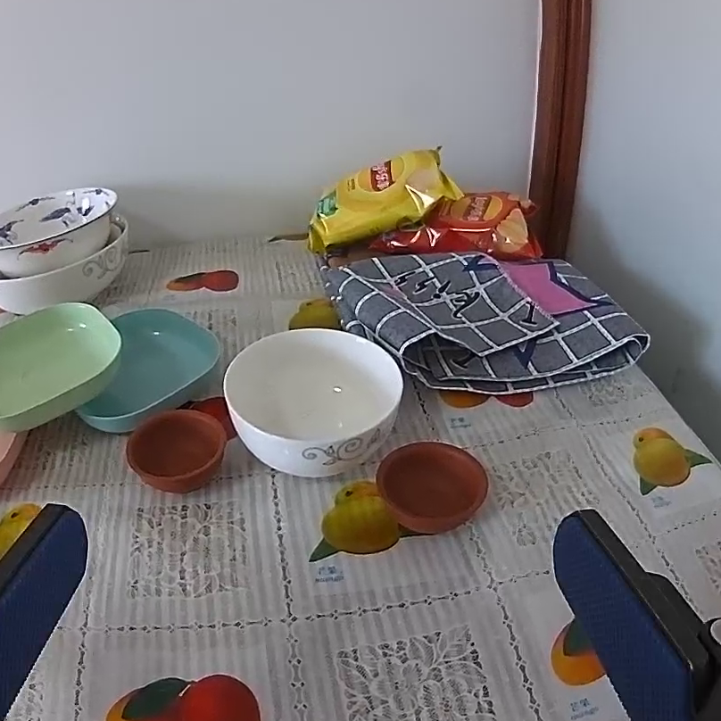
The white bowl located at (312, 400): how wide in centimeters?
Looks like 11.8 cm.
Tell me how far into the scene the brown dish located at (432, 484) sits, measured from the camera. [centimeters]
The brown dish located at (432, 484) sits about 35.4 cm away.
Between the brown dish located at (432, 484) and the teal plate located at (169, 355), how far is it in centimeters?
Around 27.1 cm, point to point.
